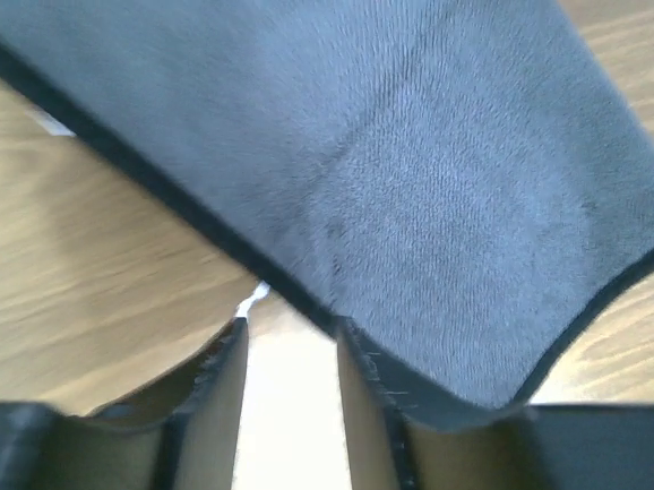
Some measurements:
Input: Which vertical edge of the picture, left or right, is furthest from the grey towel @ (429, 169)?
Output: left
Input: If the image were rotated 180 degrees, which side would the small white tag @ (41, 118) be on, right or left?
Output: right
